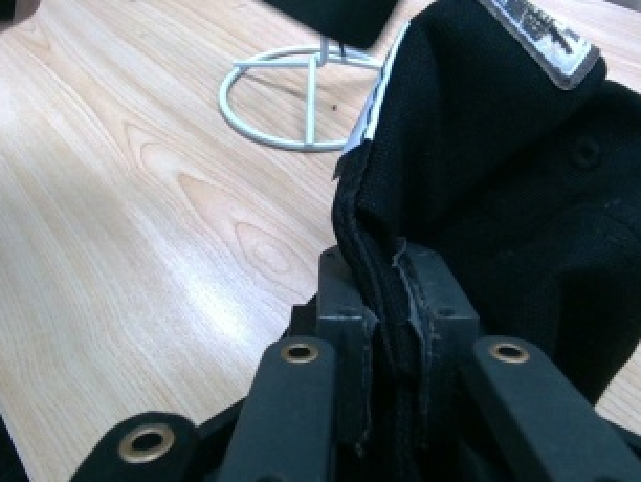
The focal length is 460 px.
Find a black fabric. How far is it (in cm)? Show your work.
Pixel: (520, 172)
Edge pixels: (333, 203), (635, 344)
Size in pixels = sqrt((635 - 333)**2 + (344 - 203)**2) = 333 px
Real size ~ 7.0 cm
Depth = focal length * real size / size in pixels = 460 * 7.0 / 333 = 9.7 cm
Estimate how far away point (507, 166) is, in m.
0.097
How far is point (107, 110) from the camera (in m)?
0.318
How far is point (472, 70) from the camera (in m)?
0.092
